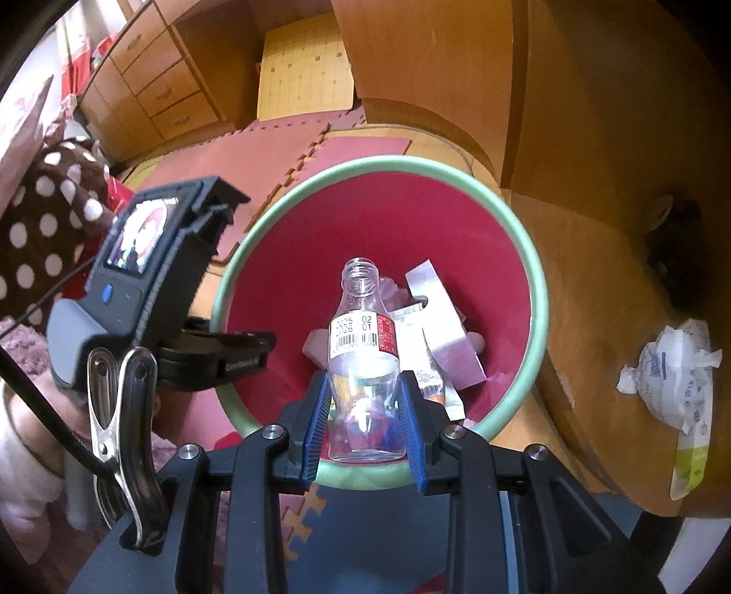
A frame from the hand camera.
I'd like the distance from the camera to the bin at (537,292).
From the lens, the bin at (537,292) is about 154 millimeters away.
Estimate depth: the spot at (586,244).
Measured from the camera, the spot at (586,244) is 291 millimeters away.
Can you see whether the bottle at (362,365) or the spot at (445,499) is farther from the camera?
Between the bottle at (362,365) and the spot at (445,499), the greater distance from the camera belongs to the spot at (445,499).
Which is farther out, the spot at (295,205) or the spot at (264,524)?
Comparing how far the spot at (295,205) and the spot at (264,524) are from the camera, the farther is the spot at (295,205).
Hey, which is nearer the camera, the spot at (168,431) or the spot at (193,135)?
Of the spot at (168,431) and the spot at (193,135), the shallower in depth is the spot at (168,431).
Please estimate how far the bin at (537,292) lies from the bottle at (362,365).
As the crow flies, the bin at (537,292) to the bottle at (362,365) is 123 millimeters.
What's the camera depth reading for the spot at (532,195)?
The spot at (532,195) is at a depth of 336 millimeters.
